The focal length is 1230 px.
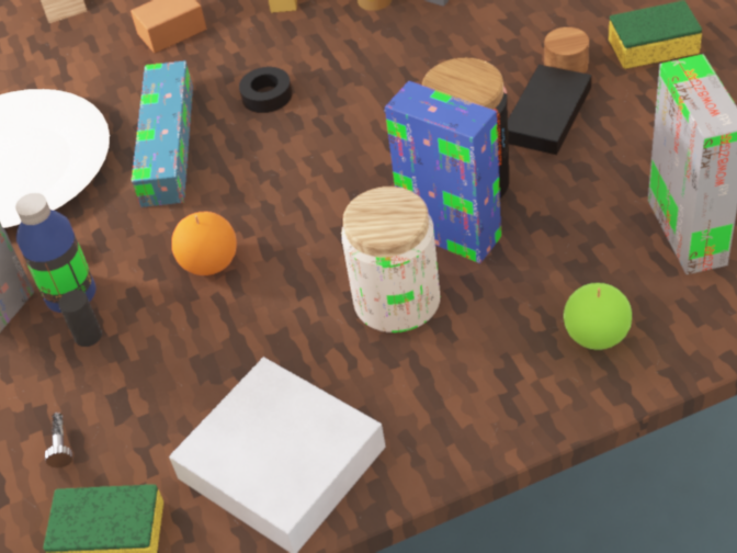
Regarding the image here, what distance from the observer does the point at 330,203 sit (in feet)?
4.200

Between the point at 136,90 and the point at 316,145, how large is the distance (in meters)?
0.247

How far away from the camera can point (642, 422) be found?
1.071 metres

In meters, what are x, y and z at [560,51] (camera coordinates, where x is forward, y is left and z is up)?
(1.346, -0.210, 0.246)

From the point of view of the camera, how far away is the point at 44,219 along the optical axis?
1143mm

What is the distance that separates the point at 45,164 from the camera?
1.364 m

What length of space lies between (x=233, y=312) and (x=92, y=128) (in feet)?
1.063

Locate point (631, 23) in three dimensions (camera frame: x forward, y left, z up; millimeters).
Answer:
(1365, -290, 279)

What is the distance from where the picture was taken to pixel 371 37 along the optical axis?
1.455m

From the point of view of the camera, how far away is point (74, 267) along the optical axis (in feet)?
3.889

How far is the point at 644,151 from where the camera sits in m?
1.280

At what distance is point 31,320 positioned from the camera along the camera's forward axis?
1.217m

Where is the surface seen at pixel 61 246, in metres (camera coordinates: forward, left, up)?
(1.160, 0.290, 0.029)

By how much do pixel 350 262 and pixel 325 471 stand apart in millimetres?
195

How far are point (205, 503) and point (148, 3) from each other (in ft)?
2.261

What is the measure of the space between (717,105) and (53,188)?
700mm

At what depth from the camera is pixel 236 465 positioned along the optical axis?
40.77 inches

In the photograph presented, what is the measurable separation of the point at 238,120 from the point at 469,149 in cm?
38.0
